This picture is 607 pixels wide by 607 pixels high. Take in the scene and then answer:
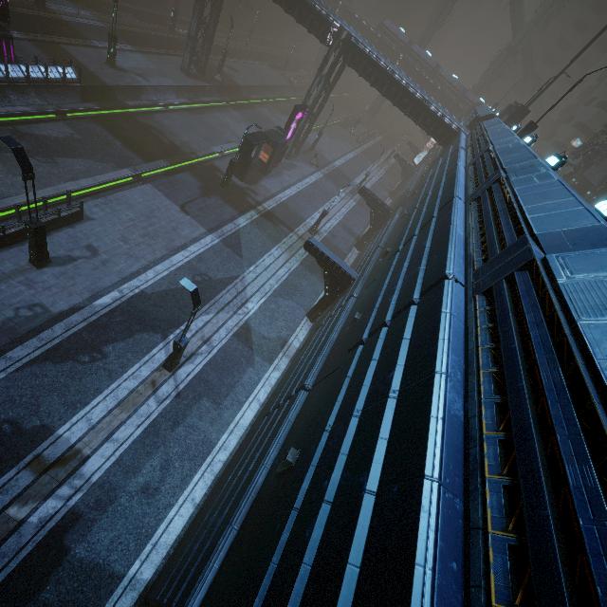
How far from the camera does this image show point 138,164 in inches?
894

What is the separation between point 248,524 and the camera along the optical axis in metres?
6.61

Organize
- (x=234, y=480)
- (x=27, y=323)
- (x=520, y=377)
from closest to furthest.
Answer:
(x=520, y=377), (x=234, y=480), (x=27, y=323)

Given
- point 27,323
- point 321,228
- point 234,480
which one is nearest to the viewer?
point 234,480

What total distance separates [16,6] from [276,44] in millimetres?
50603

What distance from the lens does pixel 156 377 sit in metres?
13.7

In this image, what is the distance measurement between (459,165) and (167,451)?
18507mm

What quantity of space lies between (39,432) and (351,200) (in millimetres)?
33744

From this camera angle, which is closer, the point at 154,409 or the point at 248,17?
the point at 154,409

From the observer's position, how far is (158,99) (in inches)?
1102

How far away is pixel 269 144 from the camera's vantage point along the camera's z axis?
27.1 metres

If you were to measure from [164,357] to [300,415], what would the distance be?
28.0 feet

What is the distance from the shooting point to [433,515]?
2756 mm

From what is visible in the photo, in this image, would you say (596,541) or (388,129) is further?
(388,129)

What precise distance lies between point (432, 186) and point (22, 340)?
21.2 metres

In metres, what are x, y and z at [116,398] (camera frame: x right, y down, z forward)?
(-7.69, 3.91, 12.46)

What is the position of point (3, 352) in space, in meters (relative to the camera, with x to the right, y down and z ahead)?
(-11.35, 1.85, 11.48)

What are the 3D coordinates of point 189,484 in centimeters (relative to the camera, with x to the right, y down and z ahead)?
(-453, 716, 1203)

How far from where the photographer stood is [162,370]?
1399cm

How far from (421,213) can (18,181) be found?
2179 cm

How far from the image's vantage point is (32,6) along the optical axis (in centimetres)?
2564

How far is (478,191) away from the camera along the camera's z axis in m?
10.3

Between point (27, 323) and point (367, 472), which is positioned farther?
point (27, 323)
